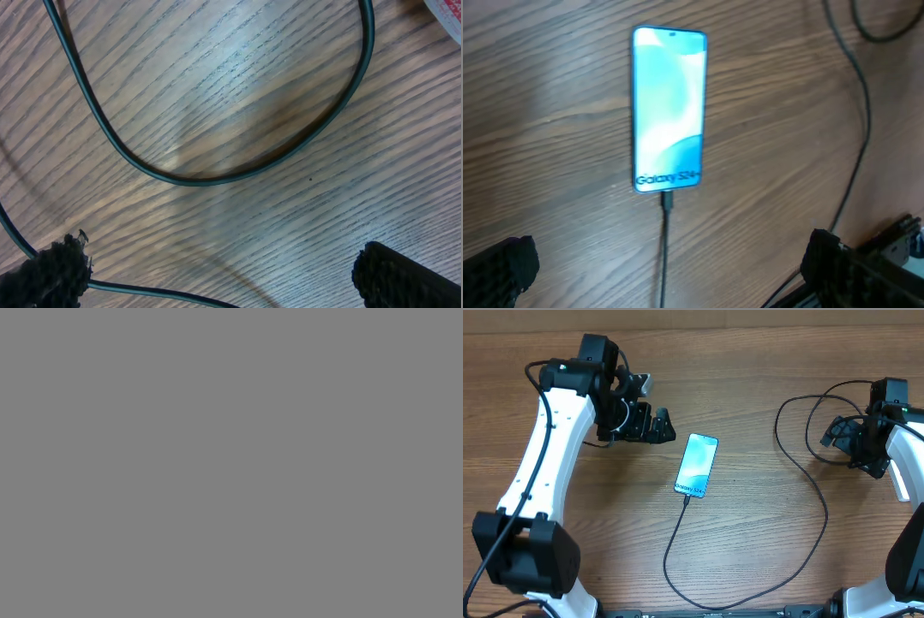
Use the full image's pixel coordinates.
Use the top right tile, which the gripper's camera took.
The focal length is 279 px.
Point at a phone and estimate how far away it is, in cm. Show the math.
Pixel: (669, 108)
Edges: (669, 28), (669, 189)
Size in pixels = 189 - 28 = 161 px
Real size ~ 15.6 cm
Distance from the camera = focal length * real size / size in pixels = 279 * 15.6 / 161 = 27.0 cm
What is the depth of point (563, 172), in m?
0.255
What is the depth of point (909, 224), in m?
0.496
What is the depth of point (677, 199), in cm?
31.0
